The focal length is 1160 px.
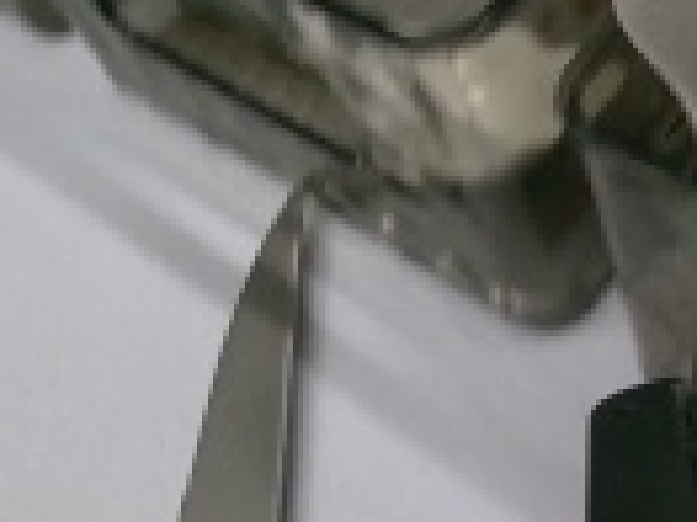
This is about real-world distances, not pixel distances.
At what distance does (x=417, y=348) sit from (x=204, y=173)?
0.077m

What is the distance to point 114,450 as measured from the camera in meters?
0.241

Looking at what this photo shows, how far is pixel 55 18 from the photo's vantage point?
1.076 feet

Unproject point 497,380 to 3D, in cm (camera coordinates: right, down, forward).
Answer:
(2.8, 2.3, 21.9)

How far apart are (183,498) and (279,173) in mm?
76

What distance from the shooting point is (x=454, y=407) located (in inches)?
8.59

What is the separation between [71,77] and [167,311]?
88 mm

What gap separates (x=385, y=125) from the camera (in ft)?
0.648

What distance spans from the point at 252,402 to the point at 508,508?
5.6 centimetres

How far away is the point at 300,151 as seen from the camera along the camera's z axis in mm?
240

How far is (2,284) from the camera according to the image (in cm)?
28.1

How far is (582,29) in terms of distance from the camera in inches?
7.13

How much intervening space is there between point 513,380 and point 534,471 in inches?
0.80

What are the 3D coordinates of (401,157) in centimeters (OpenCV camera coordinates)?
(1.0, -1.7, 20.4)

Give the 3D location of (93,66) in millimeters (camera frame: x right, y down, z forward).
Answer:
(-62, -48, 319)

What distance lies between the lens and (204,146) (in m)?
0.286

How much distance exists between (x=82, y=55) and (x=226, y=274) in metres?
0.093

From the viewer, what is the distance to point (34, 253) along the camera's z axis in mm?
284
